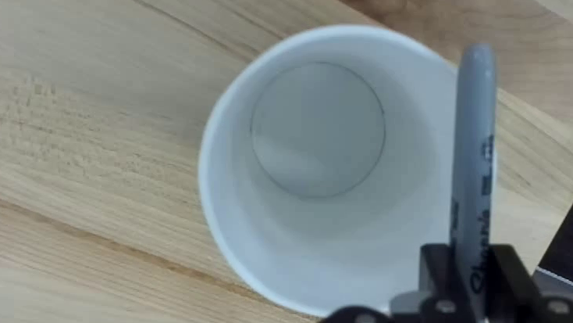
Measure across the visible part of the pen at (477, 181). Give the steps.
True span ≈ 1.1 cm
Endpoints: (452, 180), (493, 182)
Apparent span = √((493 − 452)² + (182 − 180)²) = 41 px
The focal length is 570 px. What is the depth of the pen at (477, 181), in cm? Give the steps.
Distance from the camera = focal length × true span / apparent span = 570 × 1.1 / 41 = 15.3 cm
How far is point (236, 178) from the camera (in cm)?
20.2
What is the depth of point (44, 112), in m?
0.245
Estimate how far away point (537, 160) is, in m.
0.298
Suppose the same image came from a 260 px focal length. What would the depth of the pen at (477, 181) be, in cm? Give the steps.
Distance from the camera = focal length × true span / apparent span = 260 × 1.1 / 41 = 7.0 cm
